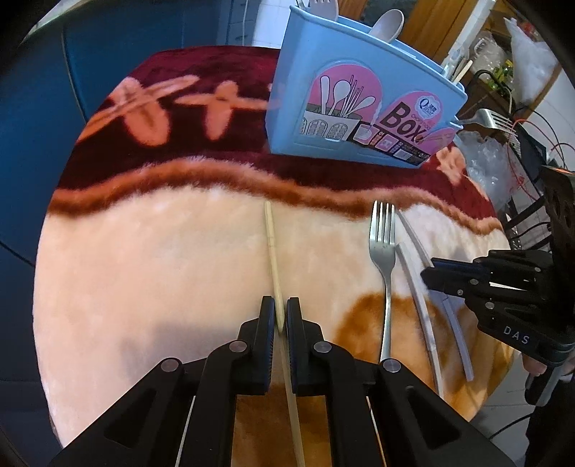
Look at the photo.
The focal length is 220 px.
1. Distance of the spot at pixel 115,223 relative to the wooden chopstick at 272,248?
Around 0.109 m, point to point.
2. Find the depth of the spot at pixel 427,268.
I'd estimate 0.151 m.
3. Please identify which of the spot at pixel 364,210 and the spot at pixel 126,247 is nearest the camera.
The spot at pixel 126,247 is closest.
4. If I'm looking through this camera, how far away is the wooden chopstick at 272,248?
It's 0.134 m away.
5. Tell me whether the spot at pixel 298,425 is closer to the camera than the spot at pixel 387,296. Yes or no?
yes
6. Check the photo: how much farther is the spot at pixel 206,152 than the spot at pixel 115,223?
0.040 m behind.
